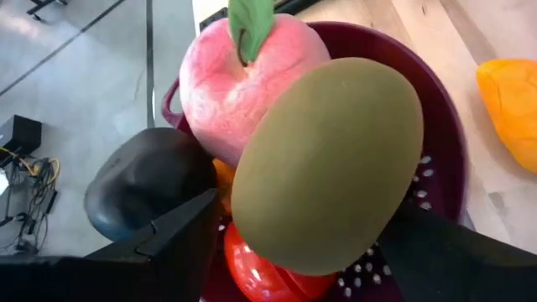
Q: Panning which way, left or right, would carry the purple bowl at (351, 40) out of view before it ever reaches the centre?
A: left
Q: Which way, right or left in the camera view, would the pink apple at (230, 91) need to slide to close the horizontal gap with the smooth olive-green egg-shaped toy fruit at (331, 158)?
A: right
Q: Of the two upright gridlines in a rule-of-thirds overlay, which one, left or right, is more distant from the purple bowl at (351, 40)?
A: left
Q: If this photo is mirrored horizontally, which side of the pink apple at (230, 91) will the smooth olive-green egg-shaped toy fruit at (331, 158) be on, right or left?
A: left
